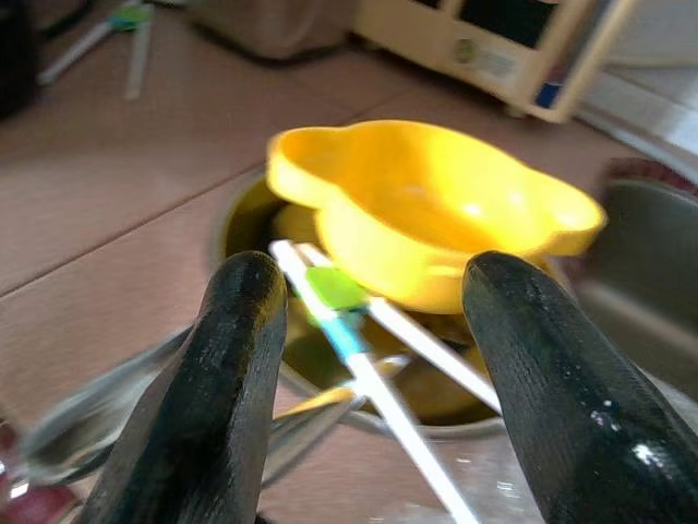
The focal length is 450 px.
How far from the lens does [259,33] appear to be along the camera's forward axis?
13.17 inches

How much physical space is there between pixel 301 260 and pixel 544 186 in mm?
127

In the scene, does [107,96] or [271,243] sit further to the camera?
[107,96]

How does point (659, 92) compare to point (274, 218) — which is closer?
point (274, 218)

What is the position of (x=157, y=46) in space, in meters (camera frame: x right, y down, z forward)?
(-0.151, -0.166, 0.335)

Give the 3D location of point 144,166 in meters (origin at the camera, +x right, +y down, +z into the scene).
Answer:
(-0.116, -0.053, 0.242)

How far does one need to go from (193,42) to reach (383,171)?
22.9cm

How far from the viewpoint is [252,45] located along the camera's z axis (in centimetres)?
34.3

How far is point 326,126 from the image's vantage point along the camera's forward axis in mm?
318

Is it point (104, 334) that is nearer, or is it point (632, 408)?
point (632, 408)

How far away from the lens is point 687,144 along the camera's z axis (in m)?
0.46

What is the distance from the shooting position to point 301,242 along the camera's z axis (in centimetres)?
20.6

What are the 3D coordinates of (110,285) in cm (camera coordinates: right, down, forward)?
(-10.5, 1.1, 18.8)

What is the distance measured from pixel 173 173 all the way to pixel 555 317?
22.5 centimetres

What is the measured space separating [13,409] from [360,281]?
0.13 metres

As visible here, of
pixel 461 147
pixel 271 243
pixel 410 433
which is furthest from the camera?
pixel 461 147

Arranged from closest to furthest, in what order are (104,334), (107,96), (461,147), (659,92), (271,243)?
(104,334) < (271,243) < (461,147) < (107,96) < (659,92)

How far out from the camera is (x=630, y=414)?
0.187 feet

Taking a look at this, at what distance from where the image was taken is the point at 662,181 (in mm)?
411

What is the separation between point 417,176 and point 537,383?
0.608 ft

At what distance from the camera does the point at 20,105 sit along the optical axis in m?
0.25

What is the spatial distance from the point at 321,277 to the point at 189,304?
6.2 cm

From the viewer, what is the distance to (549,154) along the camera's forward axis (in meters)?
0.38
